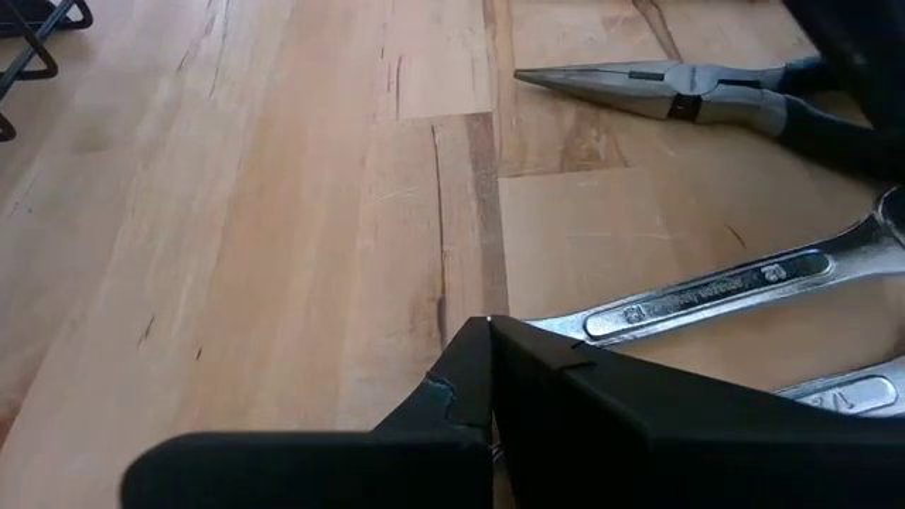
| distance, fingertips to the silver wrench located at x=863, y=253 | 7.9 cm. |
